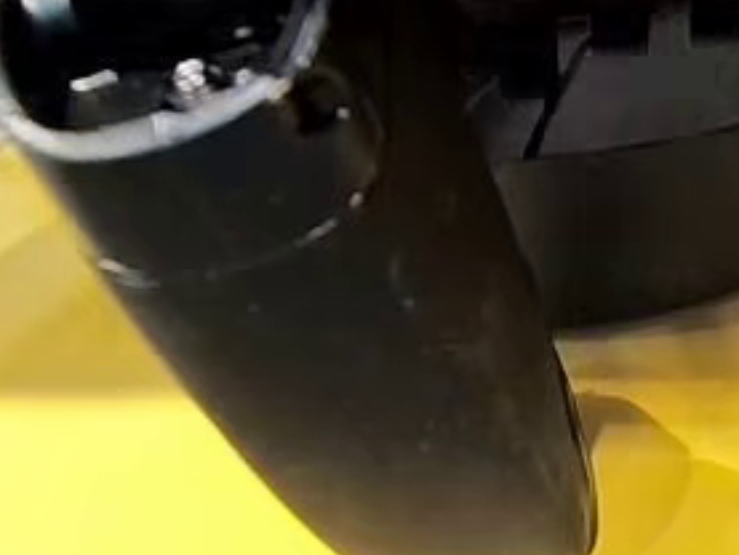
- From the camera, how far is the surface at 460,318?
[A] 0.033m [B] 0.121m [C] 0.063m [D] 0.017m
- C
- If I drew a straight line from the surface at 460,318 to the surface at 404,372, how long would it be?
- 0.006m
- Guess how far the surface at 524,313 is from the lens.
[A] 0.070m [B] 0.143m [C] 0.292m
- A
- depth from camera for the surface at 350,44
[A] 0.037m [B] 0.025m [C] 0.055m
- C
